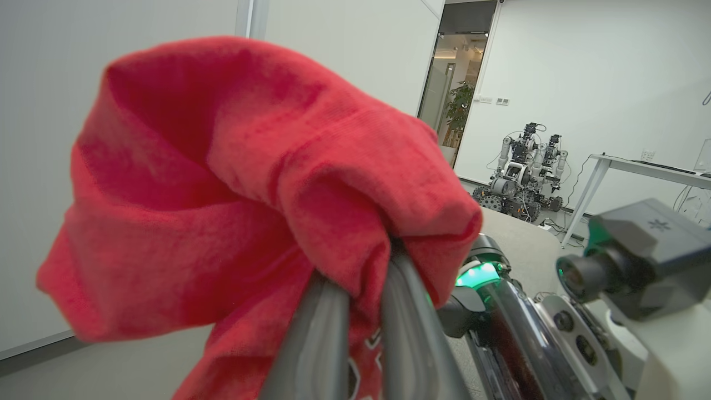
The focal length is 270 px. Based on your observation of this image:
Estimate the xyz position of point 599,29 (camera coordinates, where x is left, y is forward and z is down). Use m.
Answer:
(-2.717, 2.901, -1.820)

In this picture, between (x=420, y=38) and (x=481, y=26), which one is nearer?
(x=420, y=38)

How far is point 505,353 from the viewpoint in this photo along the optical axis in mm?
131

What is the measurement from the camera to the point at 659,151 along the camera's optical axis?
8.313ft

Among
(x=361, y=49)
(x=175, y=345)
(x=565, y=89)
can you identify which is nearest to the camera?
(x=175, y=345)

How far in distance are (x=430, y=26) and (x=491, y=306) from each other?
1.51 m

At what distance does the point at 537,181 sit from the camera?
2.76 metres

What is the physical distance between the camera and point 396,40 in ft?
3.82

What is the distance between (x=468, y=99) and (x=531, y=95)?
3.483ft

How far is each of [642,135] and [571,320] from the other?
3.89 metres

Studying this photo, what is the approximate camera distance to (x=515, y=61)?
3527mm

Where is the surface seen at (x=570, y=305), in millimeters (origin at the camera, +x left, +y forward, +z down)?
(-99, 123, 53)

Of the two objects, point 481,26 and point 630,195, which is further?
point 481,26

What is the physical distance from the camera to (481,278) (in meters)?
0.16

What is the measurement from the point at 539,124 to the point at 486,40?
1502mm

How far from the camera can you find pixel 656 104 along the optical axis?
2617mm

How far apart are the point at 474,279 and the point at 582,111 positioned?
3.96 m

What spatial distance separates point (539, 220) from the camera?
2.77 m

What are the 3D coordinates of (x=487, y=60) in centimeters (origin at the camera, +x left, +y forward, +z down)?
(-182.9, 376.6, -183.6)

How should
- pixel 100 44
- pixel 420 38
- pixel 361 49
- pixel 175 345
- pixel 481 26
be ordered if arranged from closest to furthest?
1. pixel 100 44
2. pixel 175 345
3. pixel 361 49
4. pixel 420 38
5. pixel 481 26

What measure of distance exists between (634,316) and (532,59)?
4.28m

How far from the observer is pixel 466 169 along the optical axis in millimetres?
4023

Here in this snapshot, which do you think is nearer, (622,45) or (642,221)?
(642,221)
